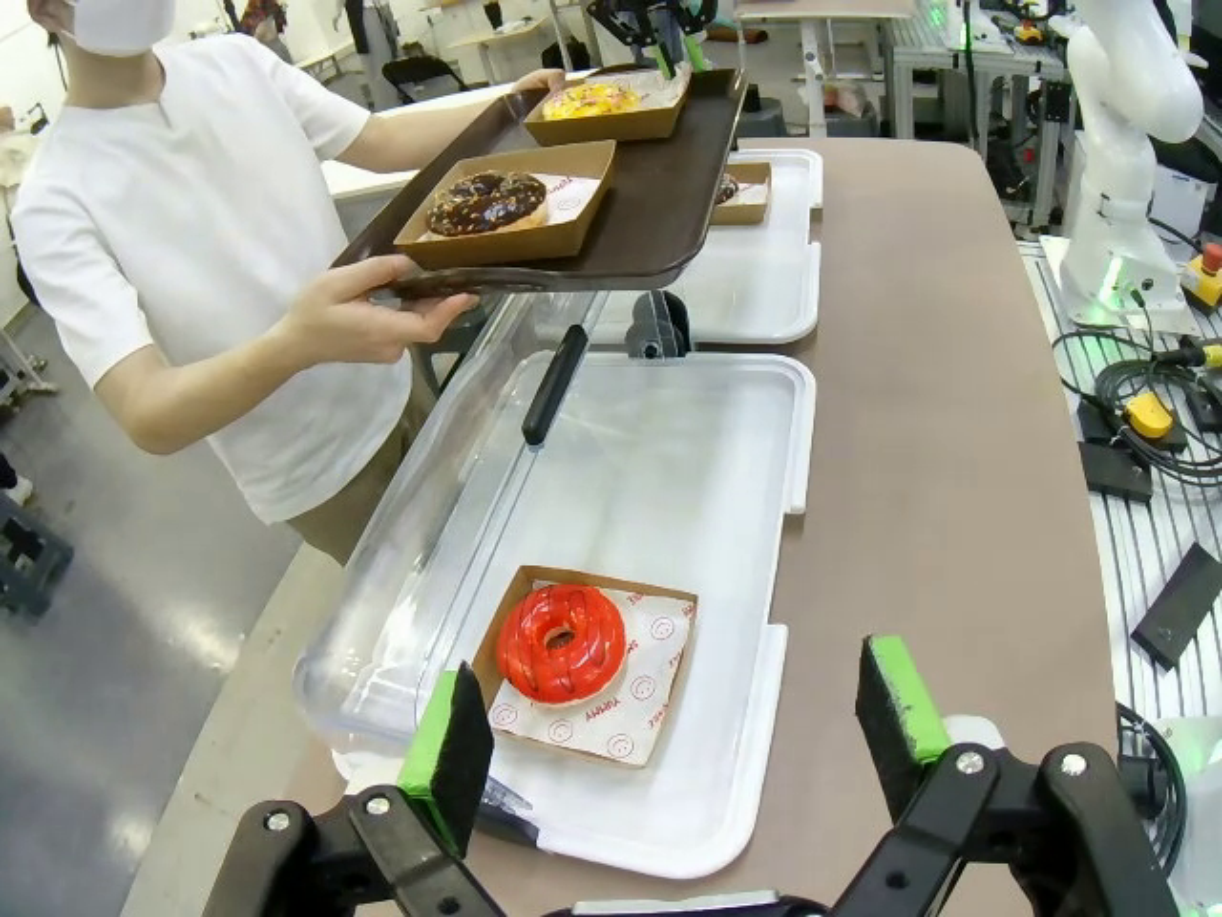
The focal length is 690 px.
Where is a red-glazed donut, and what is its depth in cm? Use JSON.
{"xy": [562, 650], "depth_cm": 46.4}
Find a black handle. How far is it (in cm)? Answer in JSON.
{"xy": [545, 405], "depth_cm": 38.7}
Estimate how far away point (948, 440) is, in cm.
55.8
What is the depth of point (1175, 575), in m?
0.539
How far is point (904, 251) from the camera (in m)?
0.752
